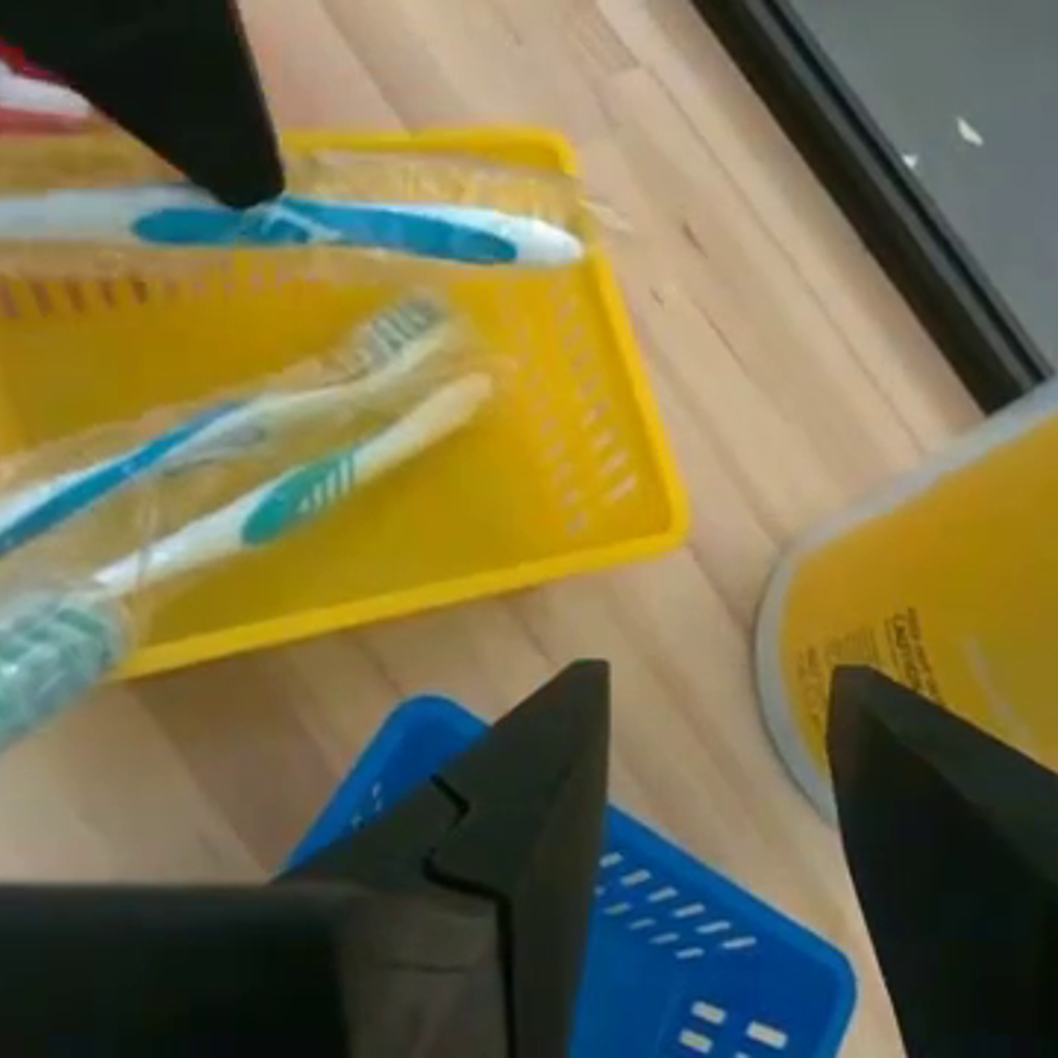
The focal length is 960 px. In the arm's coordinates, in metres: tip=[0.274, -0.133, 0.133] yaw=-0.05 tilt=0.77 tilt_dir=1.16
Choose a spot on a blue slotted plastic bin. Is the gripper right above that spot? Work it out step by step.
Blue slotted plastic bin: pixel (712, 980)
Spot straight below the gripper: (502, 800)
Offset right in the picture ≈ 0.050 m
Offset up in the picture ≈ -0.042 m
Picture right, in the arm's axes = (cos(yaw), sin(yaw)) = (cos(-0.05), sin(-0.05)) = (0.999, -0.050)
Picture up, in the arm's axes = (-sin(yaw), cos(yaw)) = (0.050, 0.999)
Move = offset right × picture right + offset up × picture up = 0.050 × (0.999, -0.050) + (-0.042) × (0.050, 0.999) = (0.048, -0.044) m
Goal = tip + move = (0.274, -0.133) + (0.048, -0.044) = (0.322, -0.177) m
Length of the move = √(0.048² + (-0.044)²) = 0.065 m
Lined up (within 0.02 m)? 0.065 ≥ 0.02, so no
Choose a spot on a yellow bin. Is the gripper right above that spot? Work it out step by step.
Yellow bin: pixel (1, 362)
Spot straight below the gripper: (502, 800)
Offset right in the picture ≈ -0.128 m
Offset up in the picture ≈ 0.095 m
Picture right, in the arm's axes = (cos(yaw), sin(yaw)) = (cos(-0.05), sin(-0.05)) = (0.999, -0.050)
Picture up, in the arm's axes = (-sin(yaw), cos(yaw)) = (0.050, 0.999)
Move = offset right × picture right + offset up × picture up = -0.128 × (0.999, -0.050) + 0.095 × (0.050, 0.999) = (-0.123, 0.101) m
Goal = tip + move = (0.274, -0.133) + (-0.123, 0.101) = (0.151, -0.032) m
Length of the move = √((-0.123)² + 0.101²) = 0.159 m
Lined up (within 0.02 m)? 0.159 ≥ 0.02, so no
